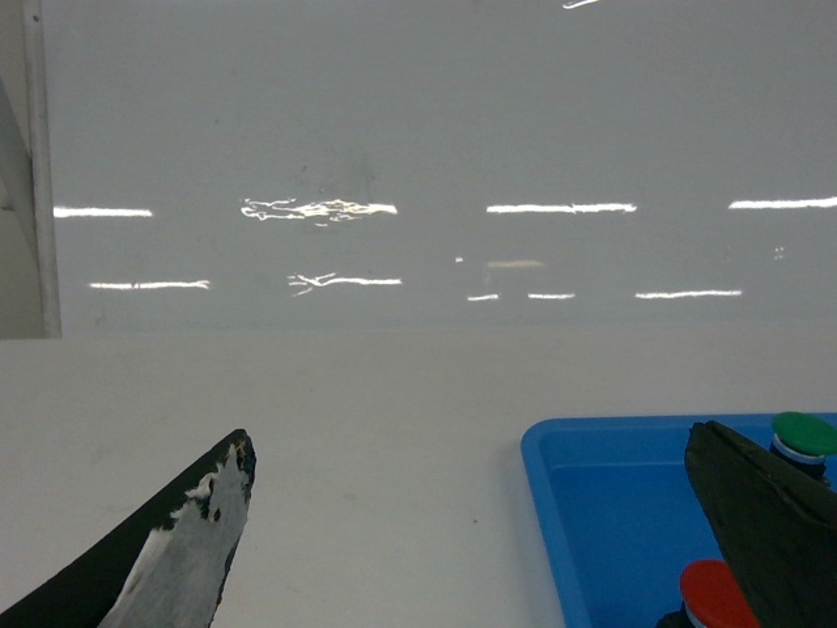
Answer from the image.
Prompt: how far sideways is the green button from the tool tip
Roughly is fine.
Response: About 9 inches to the right, I think.

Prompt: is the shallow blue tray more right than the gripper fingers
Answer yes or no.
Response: yes

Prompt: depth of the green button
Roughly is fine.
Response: Roughly 13 inches from the viewpoint.

